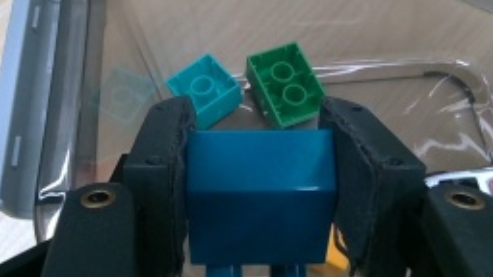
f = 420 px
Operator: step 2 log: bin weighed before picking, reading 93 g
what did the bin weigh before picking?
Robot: 93 g
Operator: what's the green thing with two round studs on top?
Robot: it's a toy building block.
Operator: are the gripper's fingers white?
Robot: no, the gripper's fingers are black.
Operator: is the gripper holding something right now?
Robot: yes, it has a block between its fingers.
Operator: Is the breadth of the green block seen at (284, 83) smaller than 8 cm?
Robot: yep
